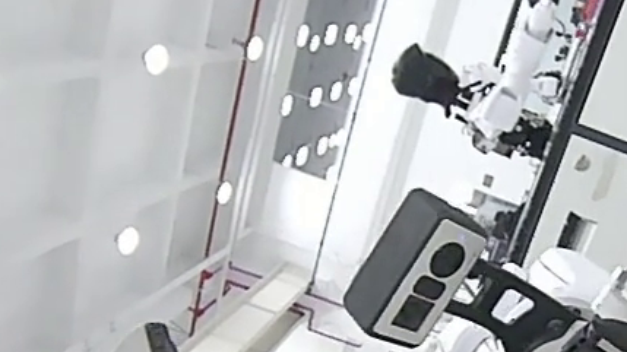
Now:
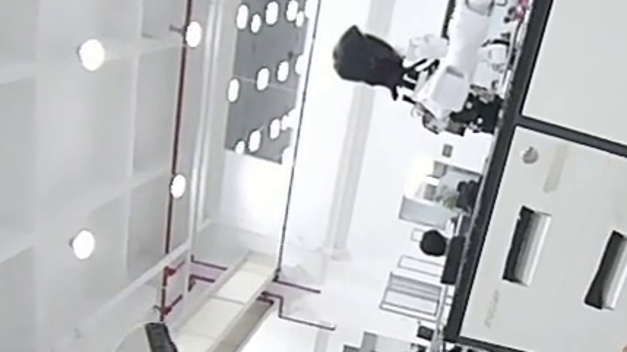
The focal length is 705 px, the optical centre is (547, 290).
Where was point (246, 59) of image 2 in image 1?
[302, 76]
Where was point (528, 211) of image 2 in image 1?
[575, 217]
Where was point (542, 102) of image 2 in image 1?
[598, 116]
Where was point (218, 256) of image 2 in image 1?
[255, 264]
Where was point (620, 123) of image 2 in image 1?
out of view
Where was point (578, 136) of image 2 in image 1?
out of view
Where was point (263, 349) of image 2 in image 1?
out of view
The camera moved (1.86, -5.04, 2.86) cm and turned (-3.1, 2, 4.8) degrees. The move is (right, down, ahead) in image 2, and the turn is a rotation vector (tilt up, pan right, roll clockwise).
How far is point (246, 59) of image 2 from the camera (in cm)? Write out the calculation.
Match in image 1: (302, 76)
Lens distortion: small
Without the rotation = (302, 76) rotated by (3.1, -2, -4.8) degrees = (250, 54)
Shift in y = 54 − 59 = -5 px, too small to triangulate
Estimated depth ≈ 585.6 cm
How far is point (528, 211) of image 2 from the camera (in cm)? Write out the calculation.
Match in image 1: (575, 217)
Lens distortion: small
Without the rotation = (575, 217) rotated by (3.1, -2, -4.8) degrees = (543, 177)
Shift in y = 177 − 211 = -34 px
Pixels from centre = 177 − 290 = -113 px
Depth = (focal length × move down − pixels from centre × move ahead) ÷ shift = (705 × (-5.04) − (-113) × 2.86) ÷ (-34) = (-3553.2 − (-323.18)) ÷ (-34) = -3230.02 ÷ (-34) = 95.0 cm
